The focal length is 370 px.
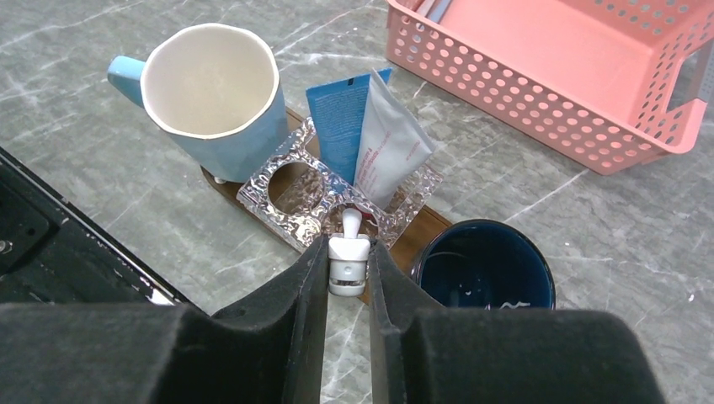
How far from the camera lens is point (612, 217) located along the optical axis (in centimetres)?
36.9

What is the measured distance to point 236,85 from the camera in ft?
0.896

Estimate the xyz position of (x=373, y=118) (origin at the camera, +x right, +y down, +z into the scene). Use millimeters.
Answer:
(5, -43, 193)

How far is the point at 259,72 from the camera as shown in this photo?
0.815 ft

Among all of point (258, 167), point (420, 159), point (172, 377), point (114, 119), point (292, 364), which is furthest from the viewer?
point (114, 119)

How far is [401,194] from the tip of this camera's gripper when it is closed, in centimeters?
10.1

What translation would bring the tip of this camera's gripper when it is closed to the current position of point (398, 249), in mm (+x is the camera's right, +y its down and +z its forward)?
(36, 24, 169)

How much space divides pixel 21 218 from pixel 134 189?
0.296 ft

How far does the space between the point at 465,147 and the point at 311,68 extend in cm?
18.4

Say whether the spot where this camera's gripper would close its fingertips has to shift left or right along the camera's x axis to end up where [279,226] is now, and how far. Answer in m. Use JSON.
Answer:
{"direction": "left", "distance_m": 0.049}

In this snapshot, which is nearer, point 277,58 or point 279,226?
point 279,226

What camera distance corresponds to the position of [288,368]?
6.3 centimetres

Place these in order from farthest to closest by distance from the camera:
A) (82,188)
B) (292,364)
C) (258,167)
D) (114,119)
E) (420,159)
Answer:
(114,119) > (82,188) > (258,167) > (420,159) > (292,364)

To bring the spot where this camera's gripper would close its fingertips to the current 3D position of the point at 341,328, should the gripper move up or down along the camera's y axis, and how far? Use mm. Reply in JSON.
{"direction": "down", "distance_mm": 93}

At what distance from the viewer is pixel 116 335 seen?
0.105 feet

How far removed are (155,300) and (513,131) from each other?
1.254 ft

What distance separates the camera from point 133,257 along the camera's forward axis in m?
0.321

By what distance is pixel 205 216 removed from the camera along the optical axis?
33.7 centimetres

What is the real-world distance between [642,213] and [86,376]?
462 mm

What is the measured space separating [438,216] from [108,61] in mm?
371

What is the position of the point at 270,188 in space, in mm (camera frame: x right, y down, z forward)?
(-62, -8, 242)

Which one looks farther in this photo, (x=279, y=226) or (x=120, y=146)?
(x=120, y=146)

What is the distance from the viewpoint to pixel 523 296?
25.4cm

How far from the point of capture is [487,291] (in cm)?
29.8

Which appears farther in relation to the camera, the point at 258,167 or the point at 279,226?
the point at 258,167

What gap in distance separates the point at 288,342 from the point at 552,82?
441 millimetres

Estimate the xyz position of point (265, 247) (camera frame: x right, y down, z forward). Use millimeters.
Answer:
(-89, 43, 333)
